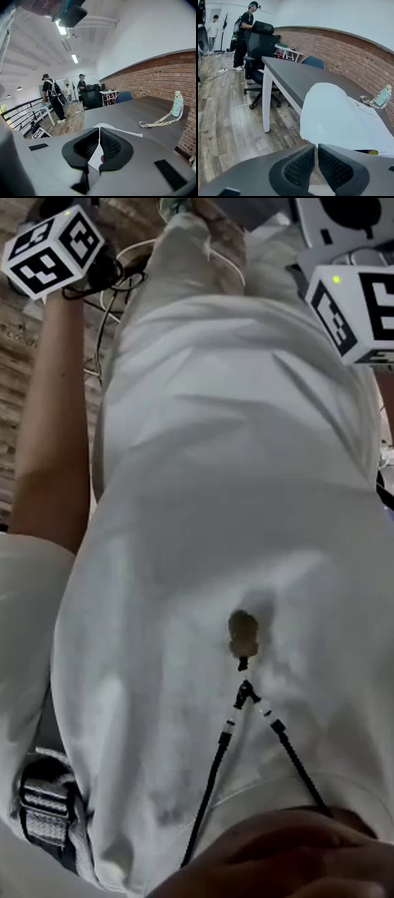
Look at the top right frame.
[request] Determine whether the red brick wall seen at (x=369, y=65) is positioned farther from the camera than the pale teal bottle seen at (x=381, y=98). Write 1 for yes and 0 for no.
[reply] 1
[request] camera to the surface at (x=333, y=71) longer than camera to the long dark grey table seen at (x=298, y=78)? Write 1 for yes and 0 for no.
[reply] 1
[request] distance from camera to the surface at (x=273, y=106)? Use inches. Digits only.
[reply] 51.4
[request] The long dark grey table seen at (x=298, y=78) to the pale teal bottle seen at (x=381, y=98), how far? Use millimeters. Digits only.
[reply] 835
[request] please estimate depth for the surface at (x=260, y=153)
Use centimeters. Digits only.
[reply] 69.1
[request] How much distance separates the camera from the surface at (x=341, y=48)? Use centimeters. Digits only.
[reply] 124.0
